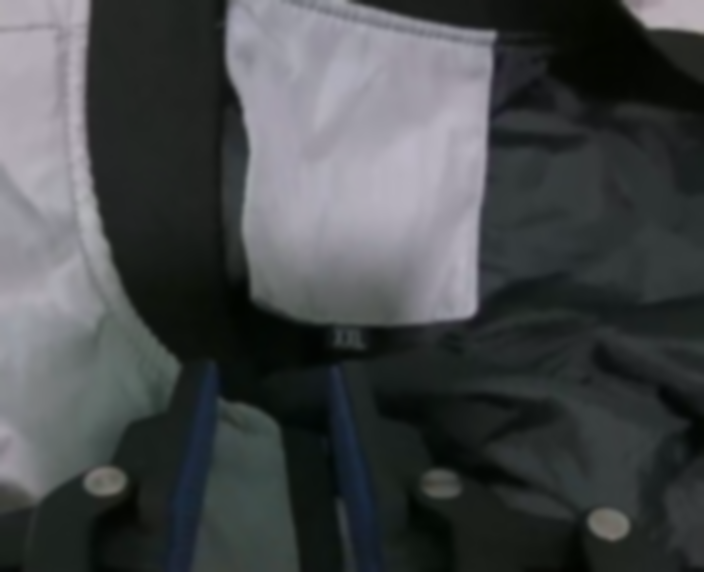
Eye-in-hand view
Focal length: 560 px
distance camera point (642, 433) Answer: 0.132 m
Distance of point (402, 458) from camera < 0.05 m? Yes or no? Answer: No
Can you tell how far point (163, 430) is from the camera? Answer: 0.090 m
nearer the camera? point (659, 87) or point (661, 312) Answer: Point (661, 312)
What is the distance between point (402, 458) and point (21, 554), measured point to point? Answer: 0.062 m
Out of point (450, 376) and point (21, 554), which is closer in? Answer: Point (21, 554)
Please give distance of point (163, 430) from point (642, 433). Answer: 0.118 m
